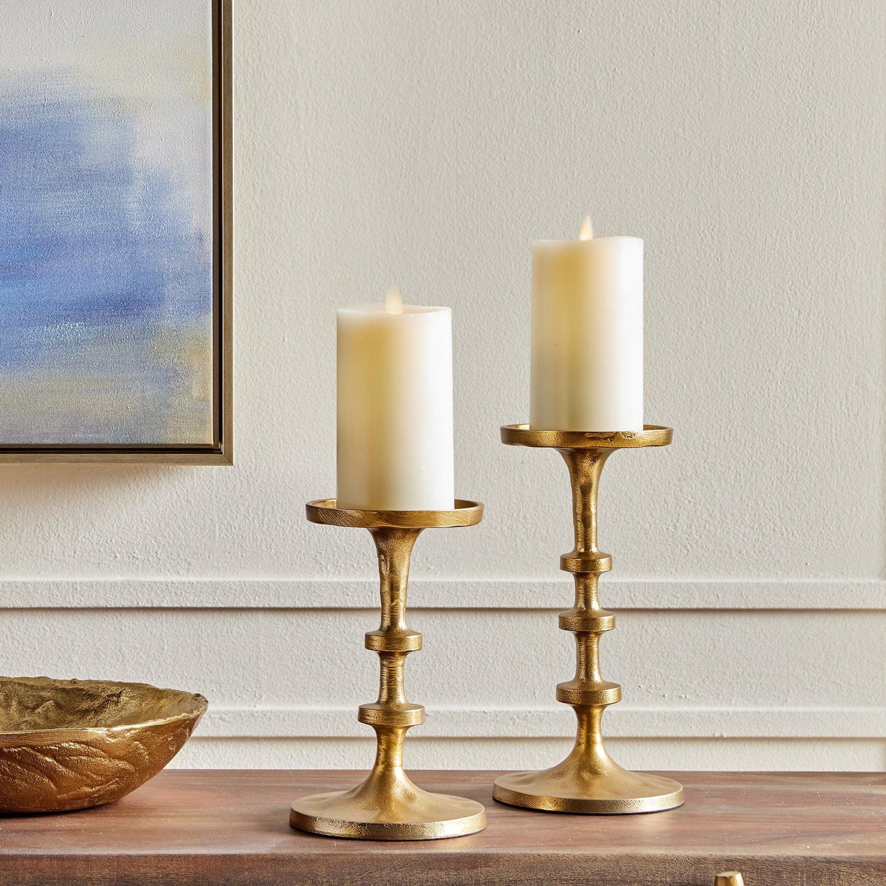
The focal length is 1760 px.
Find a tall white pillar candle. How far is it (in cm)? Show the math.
Position in the image: (394, 406)
Opposite edges: (392, 290), (396, 509)
Apparent span = √((396 − 392)² + (509 − 290)²) = 219 px
Real span ≈ 14.7 cm
Depth = focal length × real span ÷ apparent span = 1760 × 14.7 ÷ 219 = 118.1 cm
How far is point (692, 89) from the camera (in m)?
1.602
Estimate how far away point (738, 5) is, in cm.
160.4
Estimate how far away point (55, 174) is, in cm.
156.2
